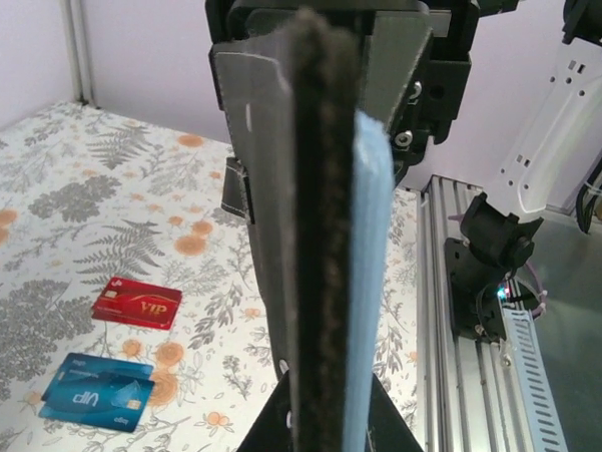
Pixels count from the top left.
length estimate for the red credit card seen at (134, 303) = 0.087 m
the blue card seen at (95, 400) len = 0.086 m
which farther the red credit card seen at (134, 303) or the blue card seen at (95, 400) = The red credit card
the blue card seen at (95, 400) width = 0.050 m
